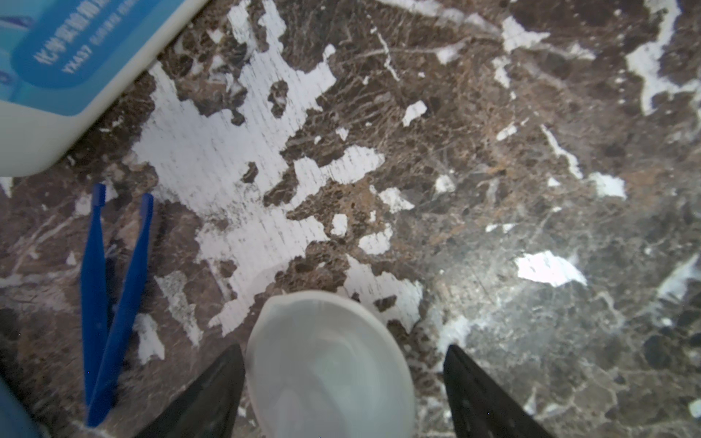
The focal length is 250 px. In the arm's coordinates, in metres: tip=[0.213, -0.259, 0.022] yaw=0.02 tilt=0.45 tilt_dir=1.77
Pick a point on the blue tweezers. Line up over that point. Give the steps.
Blue tweezers: pixel (106, 341)
Where the gripper would land: (342, 338)
Offset right in the picture ≈ -0.113 m
Offset up in the picture ≈ -0.005 m
Picture right, in the arm's axes = (cos(yaw), sin(yaw)) = (cos(0.02), sin(0.02)) = (1.000, 0.020)
Picture up, in the arm's axes = (-sin(yaw), cos(yaw)) = (-0.020, 1.000)
Move = offset right × picture right + offset up × picture up = -0.113 × (1.000, 0.020) + (-0.005) × (-0.020, 1.000) = (-0.113, -0.007) m
Target = tip + move = (0.213, -0.259) + (-0.113, -0.007) = (0.100, -0.266) m
Length of the move = √((-0.113)² + (-0.007)²) = 0.113 m
Already lined up (within 0.02 m)? 0.113 ≥ 0.02, so no
